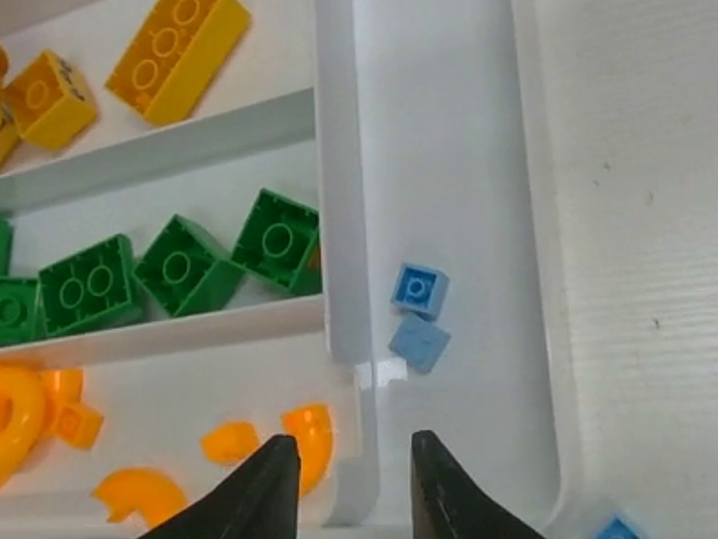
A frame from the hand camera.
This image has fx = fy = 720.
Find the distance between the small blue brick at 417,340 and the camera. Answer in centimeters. 25.8 cm
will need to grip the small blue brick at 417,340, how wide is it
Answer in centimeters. 1.8 cm
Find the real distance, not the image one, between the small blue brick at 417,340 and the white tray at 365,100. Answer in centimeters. 10.4 cm
